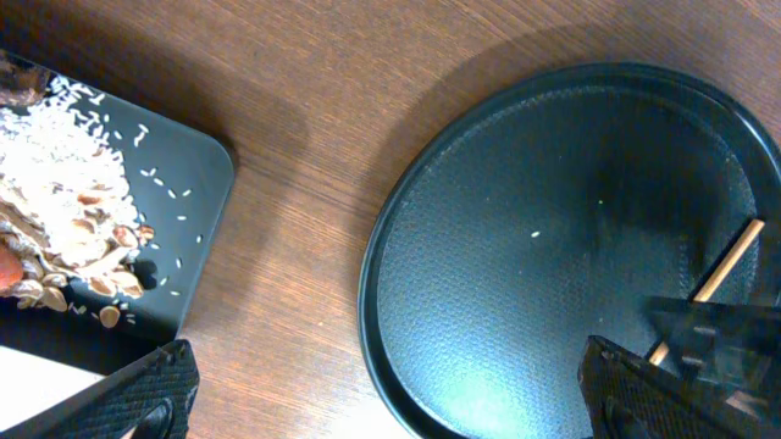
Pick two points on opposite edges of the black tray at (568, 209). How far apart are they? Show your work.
Real span ≈ 35.8 cm
Edge pixels: (375, 384), (749, 114)
Span in the image = √((749 - 375)² + (384 - 114)²) = 461 px
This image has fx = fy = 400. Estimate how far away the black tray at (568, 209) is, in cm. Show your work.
Distance from the camera = focal length · real span / span in the image = 400 · 35.8 / 461 = 31.1 cm
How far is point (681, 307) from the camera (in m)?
0.262
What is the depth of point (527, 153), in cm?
30.3
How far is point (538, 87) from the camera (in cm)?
28.6
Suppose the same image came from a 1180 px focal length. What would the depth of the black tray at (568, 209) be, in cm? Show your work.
Distance from the camera = focal length · real span / span in the image = 1180 · 35.8 / 461 = 91.6 cm
